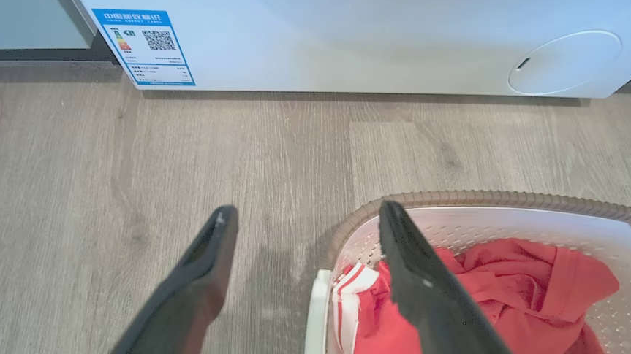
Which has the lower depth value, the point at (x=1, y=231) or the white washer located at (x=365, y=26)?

The white washer located at (x=365, y=26), by the look of it.

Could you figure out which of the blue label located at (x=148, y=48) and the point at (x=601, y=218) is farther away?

The farther one is the blue label located at (x=148, y=48).

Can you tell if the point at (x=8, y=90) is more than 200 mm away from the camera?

Yes

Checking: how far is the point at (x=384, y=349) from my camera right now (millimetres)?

I'd estimate 296 mm.

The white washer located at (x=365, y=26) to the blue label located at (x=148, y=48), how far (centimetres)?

I'd say 21.5 cm.

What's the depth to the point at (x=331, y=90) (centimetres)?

It's roughly 43.2 cm from the lens.

